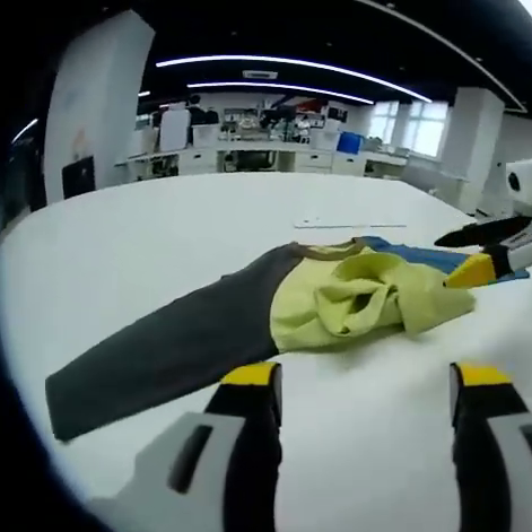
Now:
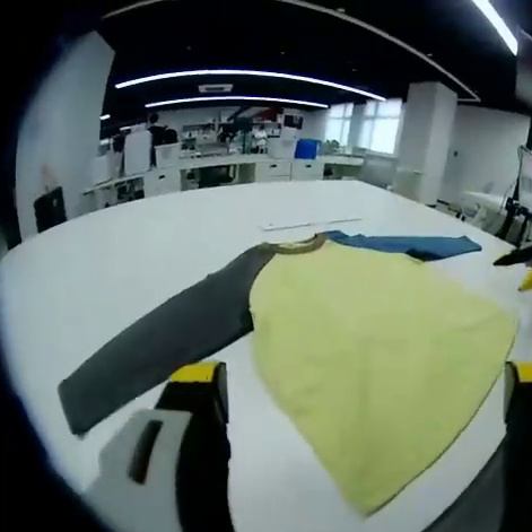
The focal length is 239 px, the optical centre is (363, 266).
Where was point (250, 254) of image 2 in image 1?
[275, 256]
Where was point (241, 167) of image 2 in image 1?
[281, 154]
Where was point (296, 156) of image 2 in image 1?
[338, 149]
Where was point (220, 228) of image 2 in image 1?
[248, 219]
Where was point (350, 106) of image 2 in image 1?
[396, 105]
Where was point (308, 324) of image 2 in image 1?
[334, 356]
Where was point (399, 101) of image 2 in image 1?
[445, 104]
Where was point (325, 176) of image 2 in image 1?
[367, 173]
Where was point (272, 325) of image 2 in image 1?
[290, 352]
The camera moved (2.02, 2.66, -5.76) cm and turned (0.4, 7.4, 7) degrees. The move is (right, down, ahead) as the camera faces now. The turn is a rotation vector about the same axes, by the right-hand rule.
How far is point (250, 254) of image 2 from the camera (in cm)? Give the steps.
In image 1: (275, 256)
Lens distortion: too large to triangulate
Estimated depth ≈ 40.0 cm
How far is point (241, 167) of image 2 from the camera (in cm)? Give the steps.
In image 1: (281, 154)
Lens distortion: too large to triangulate
Estimated depth ≈ 247.1 cm
